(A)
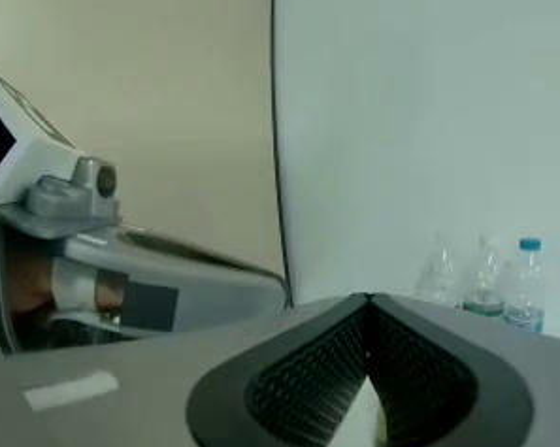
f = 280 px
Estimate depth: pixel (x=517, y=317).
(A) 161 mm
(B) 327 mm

(B)

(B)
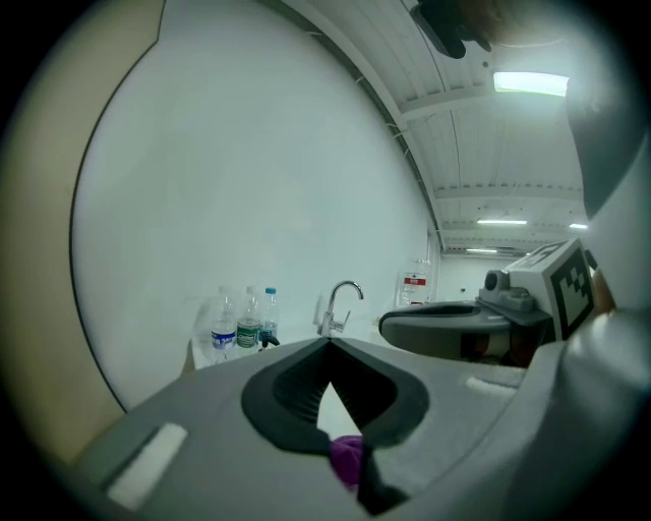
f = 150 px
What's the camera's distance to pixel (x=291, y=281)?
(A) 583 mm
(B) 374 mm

(A)

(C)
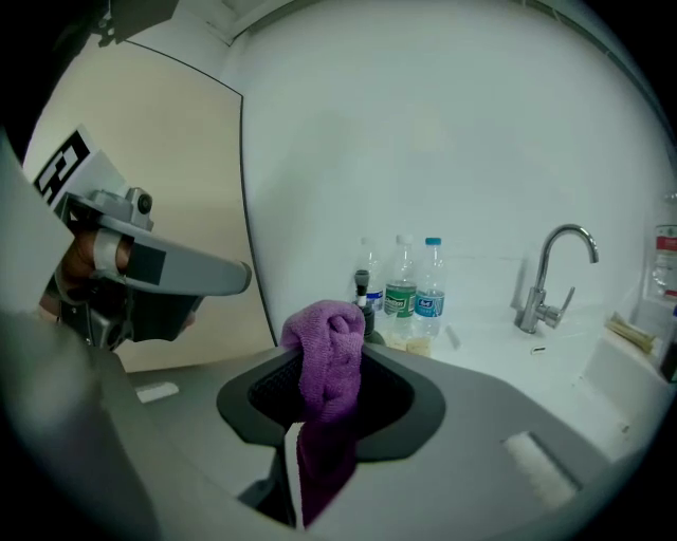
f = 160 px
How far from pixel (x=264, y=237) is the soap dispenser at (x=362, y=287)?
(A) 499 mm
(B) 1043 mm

(A)

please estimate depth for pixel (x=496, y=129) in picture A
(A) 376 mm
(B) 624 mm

(A)

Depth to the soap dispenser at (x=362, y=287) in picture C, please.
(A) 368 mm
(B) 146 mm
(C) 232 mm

(B)

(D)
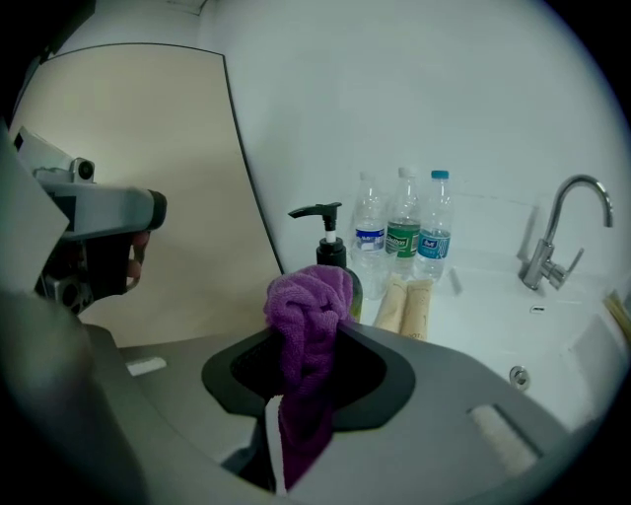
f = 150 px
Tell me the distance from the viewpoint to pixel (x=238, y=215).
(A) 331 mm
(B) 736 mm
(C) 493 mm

(C)

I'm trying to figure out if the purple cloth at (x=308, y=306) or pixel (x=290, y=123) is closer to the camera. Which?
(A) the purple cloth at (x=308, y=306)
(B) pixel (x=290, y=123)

(A)

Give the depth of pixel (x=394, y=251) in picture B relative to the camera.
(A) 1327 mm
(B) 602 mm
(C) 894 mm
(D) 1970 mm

(A)

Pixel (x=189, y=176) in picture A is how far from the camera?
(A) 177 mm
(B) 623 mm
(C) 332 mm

(B)

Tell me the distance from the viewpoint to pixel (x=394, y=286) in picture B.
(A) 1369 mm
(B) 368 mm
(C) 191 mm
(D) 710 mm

(A)

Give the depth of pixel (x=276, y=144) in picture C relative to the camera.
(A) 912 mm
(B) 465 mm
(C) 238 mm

(B)

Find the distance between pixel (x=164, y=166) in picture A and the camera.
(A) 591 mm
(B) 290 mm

(A)

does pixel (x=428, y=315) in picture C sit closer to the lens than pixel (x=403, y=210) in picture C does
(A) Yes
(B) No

(A)

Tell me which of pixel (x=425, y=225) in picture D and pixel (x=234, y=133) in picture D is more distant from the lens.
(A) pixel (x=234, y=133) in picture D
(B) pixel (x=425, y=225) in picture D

(A)

